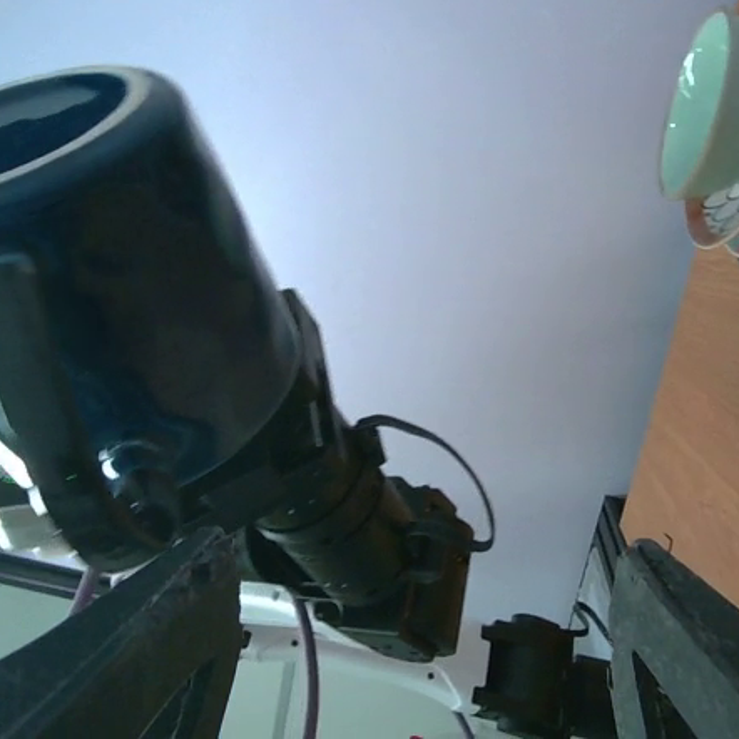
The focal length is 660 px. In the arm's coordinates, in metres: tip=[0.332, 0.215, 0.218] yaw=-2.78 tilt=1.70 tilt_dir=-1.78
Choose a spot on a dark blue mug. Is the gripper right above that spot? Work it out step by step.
Dark blue mug: pixel (82, 291)
Where the gripper would land: right of the picture
Error right in the picture ≈ 0.028 m (measured in the arm's xy plane; from this camera angle, the point appears left of the landing spot)
Error up in the picture ≈ 0.031 m
Picture right, in the arm's axes = (cos(yaw), sin(yaw)) = (cos(-2.78), sin(-2.78)) = (-0.935, -0.354)
Picture up, in the arm's axes = (-sin(yaw), cos(yaw)) = (0.354, -0.935)
Move = error right × picture right + error up × picture up = 0.028 × (-0.935, -0.354) + 0.031 × (0.354, -0.935) = (-0.015, -0.039) m
Goal = tip + move = (0.332, 0.215) + (-0.015, -0.039) = (0.317, 0.176) m
Distance to move = √((-0.015)² + (-0.039)²) = 0.042 m
Lined up (within 0.02 m)? 0.042 ≥ 0.02, so no
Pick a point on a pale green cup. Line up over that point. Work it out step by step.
Pale green cup: pixel (736, 107)
Where the gripper would land: right of the picture
Error right in the picture ≈ 0.223 m (measured in the arm's xy plane; from this camera angle, the point appears left of the landing spot)
Error up in the picture ≈ 0.262 m
Picture right, in the arm's axes = (cos(yaw), sin(yaw)) = (cos(-2.78), sin(-2.78)) = (-0.935, -0.354)
Picture up, in the arm's axes = (-sin(yaw), cos(yaw)) = (0.354, -0.935)
Move = error right × picture right + error up × picture up = 0.223 × (-0.935, -0.354) + 0.262 × (0.354, -0.935) = (-0.116, -0.324) m
Goal = tip + move = (0.332, 0.215) + (-0.116, -0.324) = (0.216, -0.109) m
Distance to move = √((-0.116)² + (-0.324)²) = 0.344 m
Lined up to begin with (within 0.02 m)? 0.344 ≥ 0.02, so no
